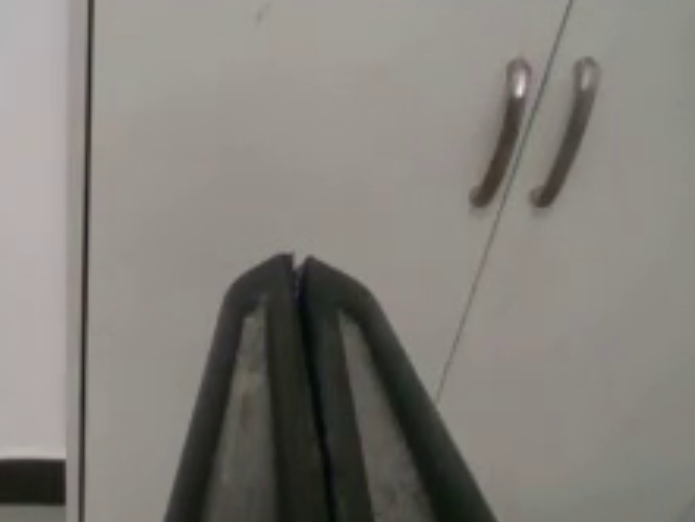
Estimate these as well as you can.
Q: i need the depth for the cabinet seen at 281,168
Report lengths in mm. Reply in plain English.
A: It's 562 mm away.
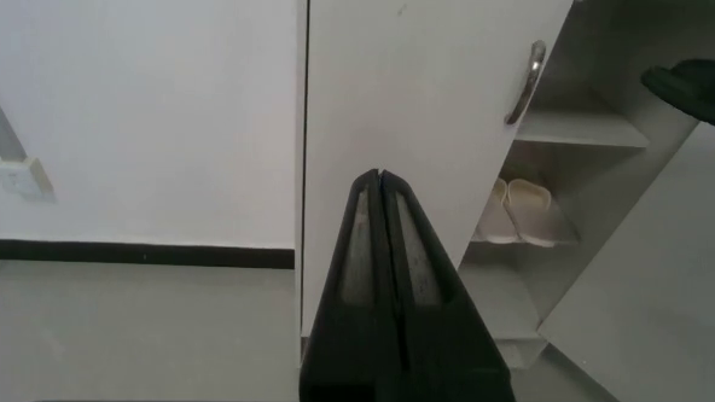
Q: i need the depth for the cream slippers seen at 518,210
Report lengths in mm. Reply in plain English.
A: It's 722 mm away.
